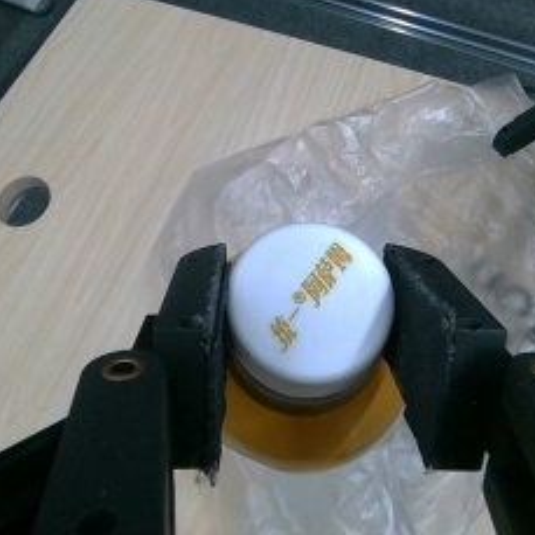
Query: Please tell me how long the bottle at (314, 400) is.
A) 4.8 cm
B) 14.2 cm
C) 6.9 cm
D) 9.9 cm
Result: A
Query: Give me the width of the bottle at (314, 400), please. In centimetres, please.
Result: 2.6 cm.
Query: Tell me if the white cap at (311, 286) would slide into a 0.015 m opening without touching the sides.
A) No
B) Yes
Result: A
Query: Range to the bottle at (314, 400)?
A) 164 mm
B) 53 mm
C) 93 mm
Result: C
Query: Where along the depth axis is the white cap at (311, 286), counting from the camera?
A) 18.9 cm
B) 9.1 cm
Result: B
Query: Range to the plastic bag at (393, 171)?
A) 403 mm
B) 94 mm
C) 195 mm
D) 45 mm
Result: A
